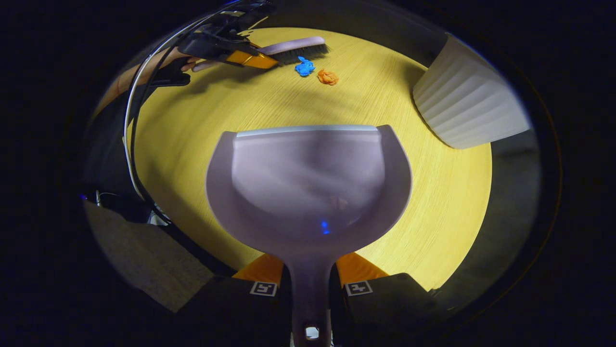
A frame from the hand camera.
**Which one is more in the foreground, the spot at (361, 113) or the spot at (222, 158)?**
the spot at (222, 158)

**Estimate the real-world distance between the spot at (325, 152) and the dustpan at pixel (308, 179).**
around 3.9 centimetres

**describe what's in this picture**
A gripper holds a pale purple dustpan over a yellowish wooden table, with a brush held by another gripper near blue and orange crumpled bits, and a ribbed whitish bin-like container on the right.

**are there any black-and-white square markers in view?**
Yes, there are two near the bottom, one on each side of the handle.

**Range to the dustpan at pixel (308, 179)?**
around 16.8 centimetres

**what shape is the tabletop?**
It looks round.

